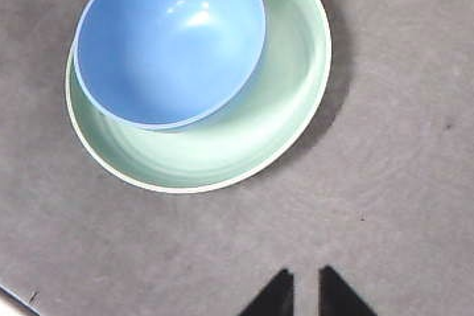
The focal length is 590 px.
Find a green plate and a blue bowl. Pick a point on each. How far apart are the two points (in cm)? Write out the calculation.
Green plate: pixel (221, 150), depth ≈ 42.6 cm
Blue bowl: pixel (168, 44), depth ≈ 45.9 cm
Gap in the image plane ≈ 9.3 cm
Depth gap = 45.9 - 42.6 = 3.3 cm
Straight-line distance = sqrt(gap in the image plane^2 + depth gap^2) = sqrt(9.3^2 + 3.3^2) = 9.9 cm
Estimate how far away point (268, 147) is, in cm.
42.0
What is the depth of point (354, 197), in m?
0.407
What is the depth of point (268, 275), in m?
0.402
